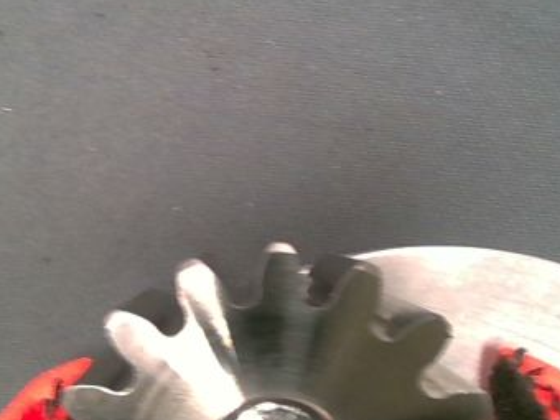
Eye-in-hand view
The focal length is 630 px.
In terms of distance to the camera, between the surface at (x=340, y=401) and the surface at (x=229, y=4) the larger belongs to the surface at (x=229, y=4).
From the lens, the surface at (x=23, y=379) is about 10 centimetres away.
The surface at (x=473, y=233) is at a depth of 11 centimetres.
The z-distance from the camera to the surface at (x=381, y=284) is 7 centimetres.
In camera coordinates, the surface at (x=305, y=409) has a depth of 7 centimetres.
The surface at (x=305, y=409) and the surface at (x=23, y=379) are 5 centimetres apart.
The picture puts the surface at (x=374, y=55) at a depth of 11 centimetres.
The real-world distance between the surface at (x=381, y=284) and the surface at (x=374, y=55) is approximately 5 centimetres.
